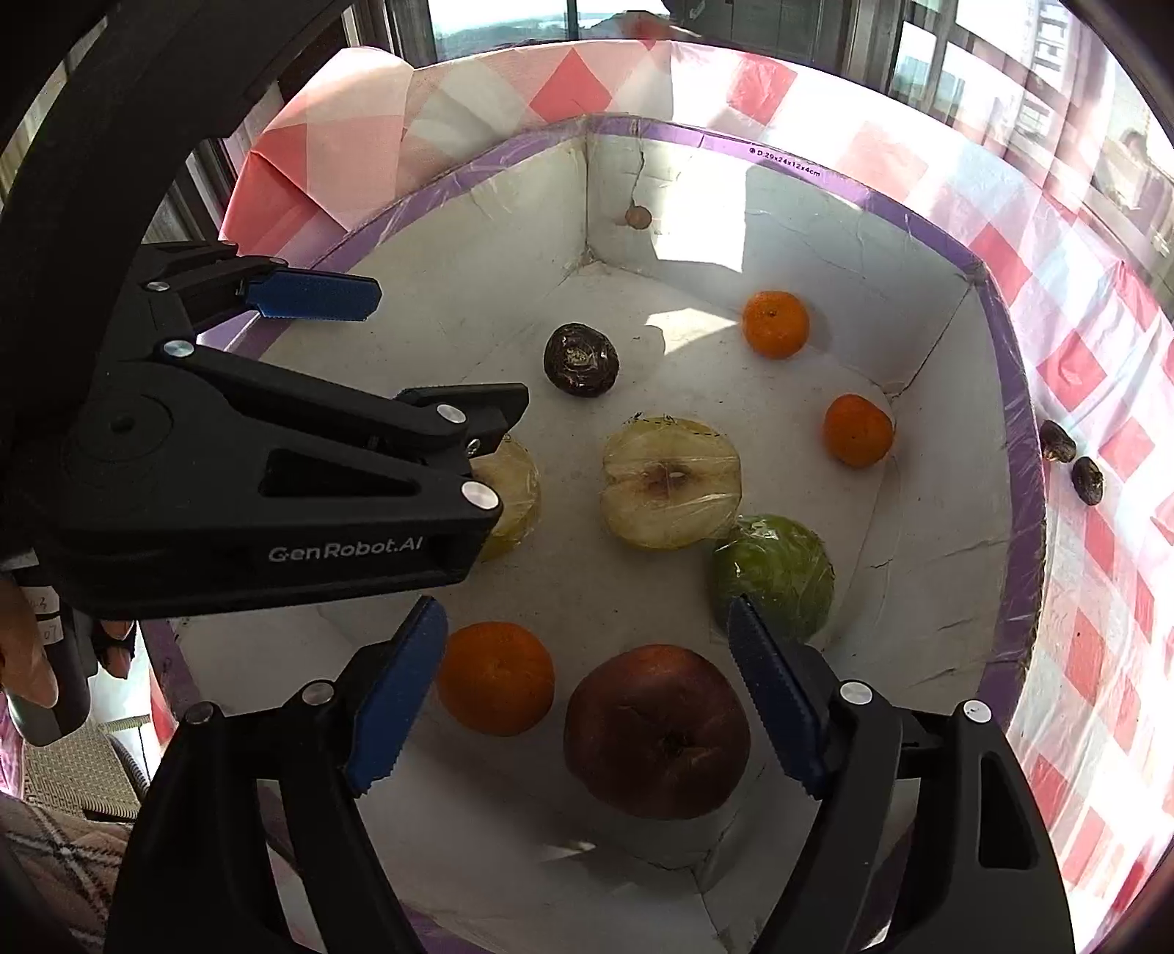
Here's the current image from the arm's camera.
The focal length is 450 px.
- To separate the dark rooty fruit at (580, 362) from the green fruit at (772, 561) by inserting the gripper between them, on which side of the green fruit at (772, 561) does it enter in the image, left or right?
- Left
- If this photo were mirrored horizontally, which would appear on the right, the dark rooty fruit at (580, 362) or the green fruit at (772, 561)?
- The dark rooty fruit
